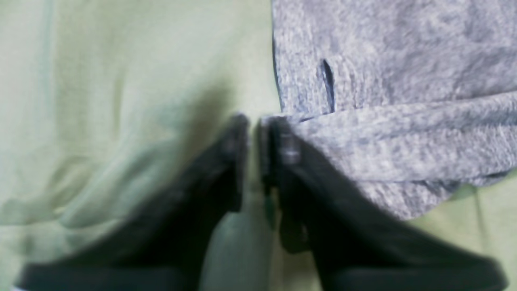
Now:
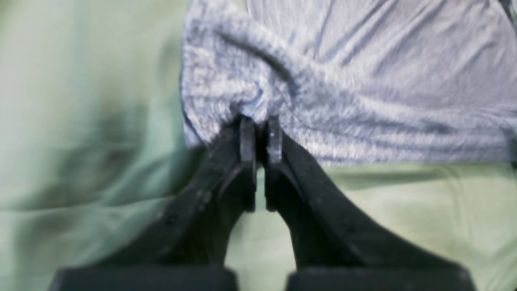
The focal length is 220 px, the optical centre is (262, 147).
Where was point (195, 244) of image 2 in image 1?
on the gripper
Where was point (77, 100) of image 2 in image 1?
[19, 94]
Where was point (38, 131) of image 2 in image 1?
out of view
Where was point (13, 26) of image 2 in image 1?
out of view
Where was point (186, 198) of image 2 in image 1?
on the gripper
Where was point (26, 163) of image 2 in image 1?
out of view
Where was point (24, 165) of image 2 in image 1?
out of view
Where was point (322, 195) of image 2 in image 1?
on the gripper
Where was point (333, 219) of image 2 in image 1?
on the gripper
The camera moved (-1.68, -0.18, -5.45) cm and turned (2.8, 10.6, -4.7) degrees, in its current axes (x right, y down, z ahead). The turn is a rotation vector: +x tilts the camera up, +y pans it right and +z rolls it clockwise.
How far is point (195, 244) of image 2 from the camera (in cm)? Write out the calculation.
In image 1: it moves with the camera, so can't triangulate
Depth by eye ≈ 6.2 cm
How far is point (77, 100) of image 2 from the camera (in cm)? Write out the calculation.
In image 1: (19, 94)
Lens distortion: too large to triangulate
Depth by eye ≈ 13.7 cm
